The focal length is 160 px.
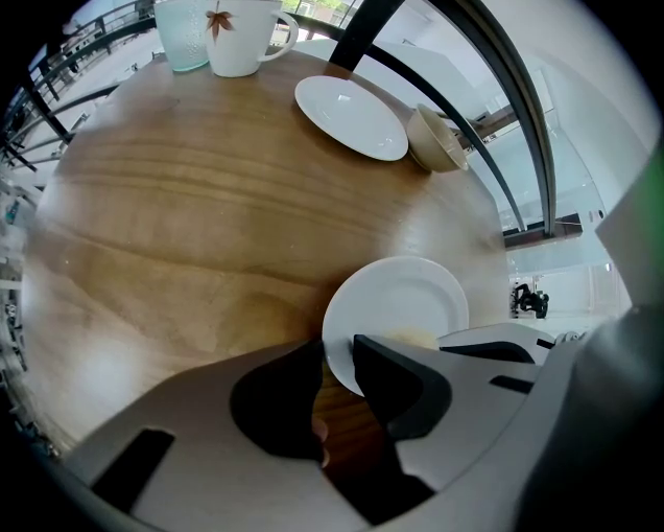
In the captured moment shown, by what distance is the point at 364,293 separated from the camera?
4.58 inches

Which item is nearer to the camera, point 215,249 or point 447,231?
point 215,249

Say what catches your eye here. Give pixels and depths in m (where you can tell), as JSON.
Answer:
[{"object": "white plate", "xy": [406, 302], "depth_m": 0.132}, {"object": "brown wooden table", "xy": [186, 217]}]

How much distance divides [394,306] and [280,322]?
3.64 inches

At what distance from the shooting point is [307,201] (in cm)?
11.5

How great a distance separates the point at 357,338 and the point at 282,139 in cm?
16.8

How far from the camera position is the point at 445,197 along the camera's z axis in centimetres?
20.8

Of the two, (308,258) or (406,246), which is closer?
(308,258)

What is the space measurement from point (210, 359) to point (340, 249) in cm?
11.8

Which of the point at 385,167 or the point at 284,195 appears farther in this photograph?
the point at 385,167

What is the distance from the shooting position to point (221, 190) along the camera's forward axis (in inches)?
3.57

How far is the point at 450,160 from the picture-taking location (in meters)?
0.144

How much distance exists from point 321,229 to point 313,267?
0.029m

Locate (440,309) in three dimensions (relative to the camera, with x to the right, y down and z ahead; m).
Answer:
(0.109, 0.045, 0.138)

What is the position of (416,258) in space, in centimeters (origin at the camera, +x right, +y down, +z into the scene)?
(7.3, -0.6, 12.7)

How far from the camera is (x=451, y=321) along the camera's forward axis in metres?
0.137

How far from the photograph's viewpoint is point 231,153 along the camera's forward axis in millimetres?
94

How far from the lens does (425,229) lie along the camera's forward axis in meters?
0.169
